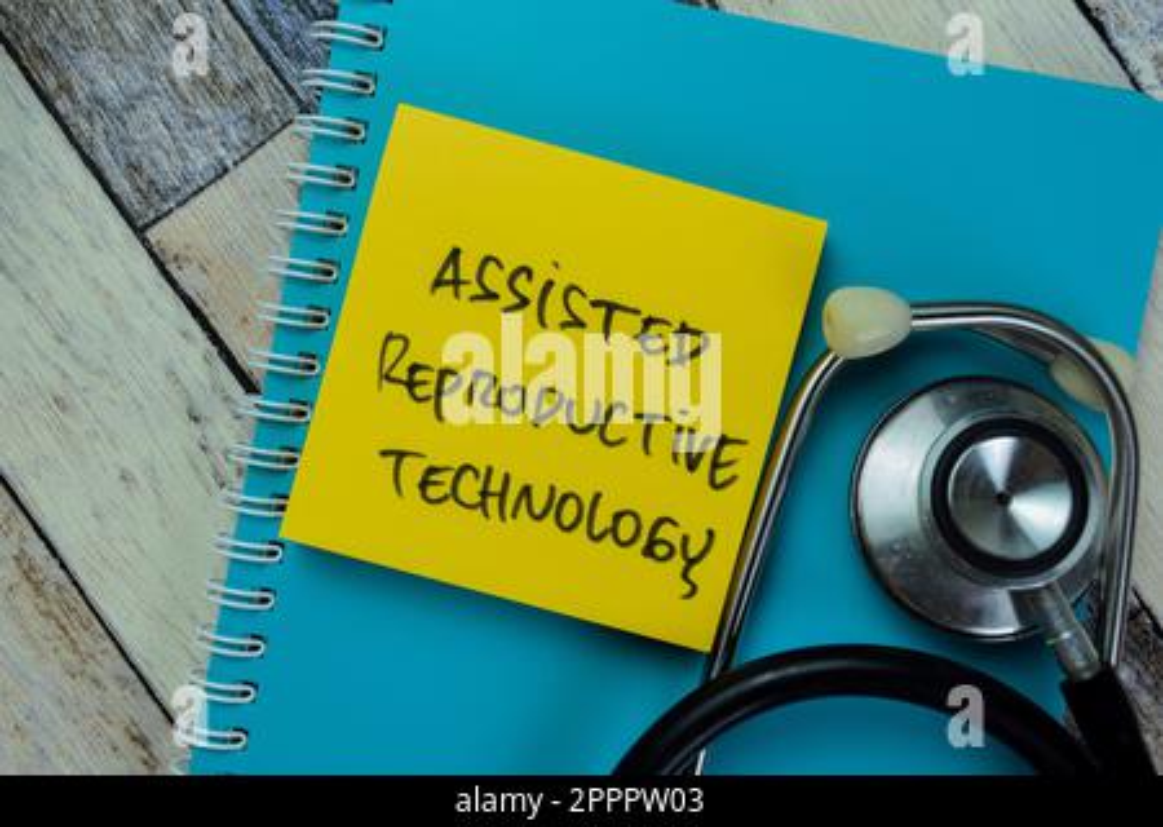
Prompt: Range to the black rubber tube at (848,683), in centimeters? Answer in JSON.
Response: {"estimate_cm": 28.9}

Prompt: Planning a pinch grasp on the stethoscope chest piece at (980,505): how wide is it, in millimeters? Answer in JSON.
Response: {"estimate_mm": 42}

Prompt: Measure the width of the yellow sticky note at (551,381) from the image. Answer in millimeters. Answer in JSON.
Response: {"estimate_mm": 81}

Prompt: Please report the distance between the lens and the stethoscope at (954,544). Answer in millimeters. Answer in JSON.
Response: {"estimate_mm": 297}

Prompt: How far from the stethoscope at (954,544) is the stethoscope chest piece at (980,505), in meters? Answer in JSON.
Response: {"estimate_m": 0.008}

